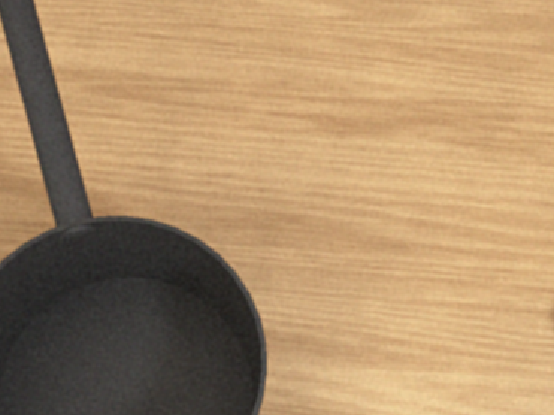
How far away does the spot at pixel (x=139, y=362) sit from the point where this was shot? Reply in plain English.
The spot at pixel (x=139, y=362) sits about 64 centimeters away.
Now find how far the pot at (x=102, y=341) is from the spot at pixel (x=82, y=203). Reply in plain English.
Around 11 centimeters, point to point.
Please tell me the depth of the spot at pixel (x=82, y=203) as seen from the camera. Reply in plain English.
The spot at pixel (x=82, y=203) sits about 58 centimeters away.
Estimate depth: the spot at pixel (x=91, y=51). Reply in plain English.
It's about 73 centimeters away.
Camera distance of the pot at (x=102, y=341)? Reply in plain English.
It's roughly 64 centimeters from the lens.
